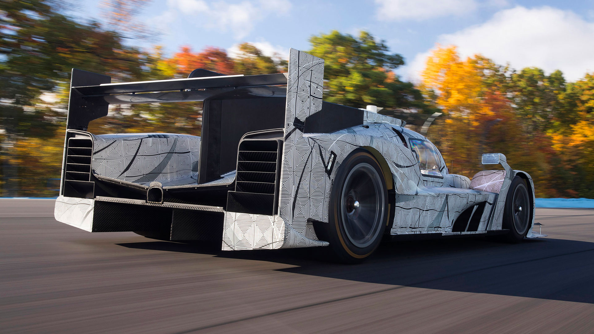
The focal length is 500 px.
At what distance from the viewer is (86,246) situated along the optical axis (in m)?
4.71

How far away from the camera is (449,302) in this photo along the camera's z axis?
124 inches

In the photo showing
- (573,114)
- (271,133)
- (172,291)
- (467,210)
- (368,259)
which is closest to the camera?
(172,291)

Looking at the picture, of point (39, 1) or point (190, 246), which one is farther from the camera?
point (39, 1)

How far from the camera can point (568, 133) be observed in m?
41.4

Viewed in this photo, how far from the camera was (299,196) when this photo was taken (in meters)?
3.62

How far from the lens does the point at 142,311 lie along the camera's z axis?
2602mm

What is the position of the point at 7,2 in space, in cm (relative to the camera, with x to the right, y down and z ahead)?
(-892, -508, 1552)

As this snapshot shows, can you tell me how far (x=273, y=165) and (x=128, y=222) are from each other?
1.86 meters

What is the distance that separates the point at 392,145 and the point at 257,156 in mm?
1551

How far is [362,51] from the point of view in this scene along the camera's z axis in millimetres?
23906

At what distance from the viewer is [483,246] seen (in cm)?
629

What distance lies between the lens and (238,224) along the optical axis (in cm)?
365

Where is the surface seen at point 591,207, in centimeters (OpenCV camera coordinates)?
(1328, 185, 2267)

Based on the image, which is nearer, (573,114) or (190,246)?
(190,246)

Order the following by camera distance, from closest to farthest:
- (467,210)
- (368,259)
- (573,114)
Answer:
(368,259) → (467,210) → (573,114)

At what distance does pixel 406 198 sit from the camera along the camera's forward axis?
4.70 m

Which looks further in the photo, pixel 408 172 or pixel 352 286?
pixel 408 172

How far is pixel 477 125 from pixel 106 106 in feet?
82.5

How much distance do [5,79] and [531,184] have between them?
14567 mm

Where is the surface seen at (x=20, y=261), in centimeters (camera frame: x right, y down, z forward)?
(-208, 71, 379)

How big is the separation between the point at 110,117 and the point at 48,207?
827 cm

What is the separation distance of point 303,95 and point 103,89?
2190mm
